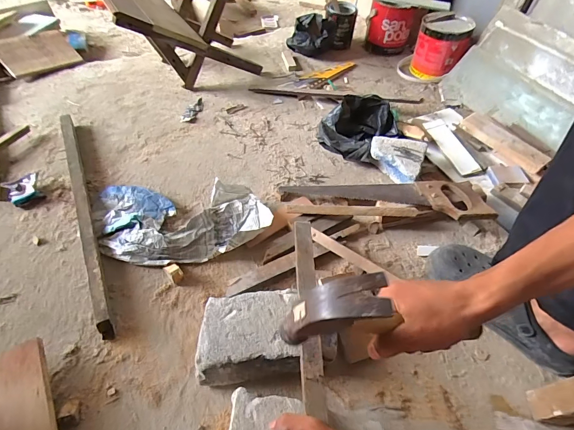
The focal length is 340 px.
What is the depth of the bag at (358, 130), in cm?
86.9
